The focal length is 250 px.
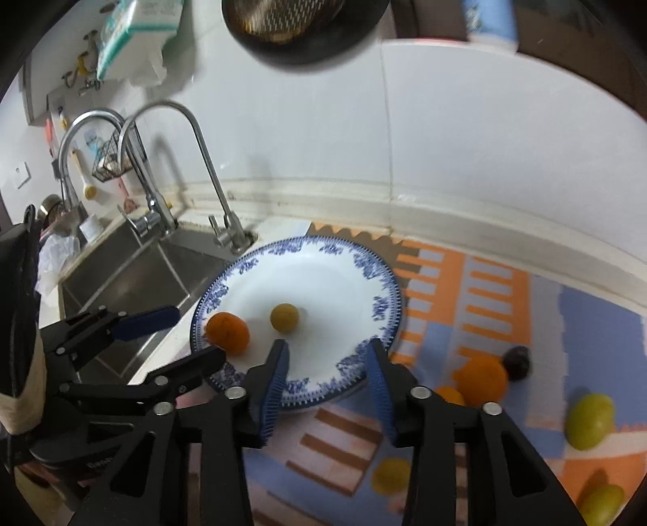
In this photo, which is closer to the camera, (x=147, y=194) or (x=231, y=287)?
(x=231, y=287)

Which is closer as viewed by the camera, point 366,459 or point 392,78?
point 366,459

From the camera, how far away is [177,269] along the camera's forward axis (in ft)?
1.26

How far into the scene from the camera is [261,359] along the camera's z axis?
0.687ft

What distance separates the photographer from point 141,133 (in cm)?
44.5

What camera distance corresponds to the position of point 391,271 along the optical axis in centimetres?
25.1

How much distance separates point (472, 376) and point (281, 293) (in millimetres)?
203

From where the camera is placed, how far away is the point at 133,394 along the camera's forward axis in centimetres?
7.5

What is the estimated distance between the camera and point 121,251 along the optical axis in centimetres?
49.7

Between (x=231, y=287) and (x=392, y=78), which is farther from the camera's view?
(x=231, y=287)

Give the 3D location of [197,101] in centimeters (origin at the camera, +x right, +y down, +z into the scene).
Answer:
(-23.3, -31.7, 31.9)

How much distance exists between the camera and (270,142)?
0.33 m

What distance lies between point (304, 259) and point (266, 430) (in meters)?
0.24

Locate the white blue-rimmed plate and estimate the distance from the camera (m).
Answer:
(375, 283), 0.248 m

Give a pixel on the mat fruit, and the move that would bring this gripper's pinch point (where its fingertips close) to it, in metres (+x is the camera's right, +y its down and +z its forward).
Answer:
(483, 378), offset (0.106, 0.032, 0.008)

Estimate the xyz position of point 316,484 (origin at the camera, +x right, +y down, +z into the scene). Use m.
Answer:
(-0.008, 0.143, 0.129)

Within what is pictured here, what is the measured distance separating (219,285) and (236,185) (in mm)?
233

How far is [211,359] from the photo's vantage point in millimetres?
121

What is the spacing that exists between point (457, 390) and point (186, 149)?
60.1 cm
